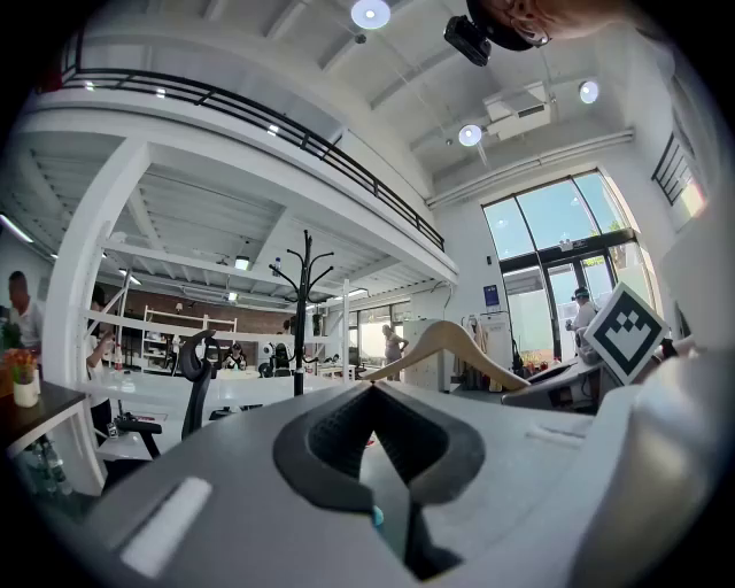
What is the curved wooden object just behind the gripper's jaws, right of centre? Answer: hanger
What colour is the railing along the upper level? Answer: Black
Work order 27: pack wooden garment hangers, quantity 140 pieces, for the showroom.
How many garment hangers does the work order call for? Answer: 140 pieces
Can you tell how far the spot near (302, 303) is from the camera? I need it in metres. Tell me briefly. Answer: Around 0.87 m.
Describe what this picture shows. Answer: A fisheye view from a gripper shows a bright, high-ceilinged white workspace with a mezzanine, a wooden hanger in front of the jaws, tall windows and several people in the background.
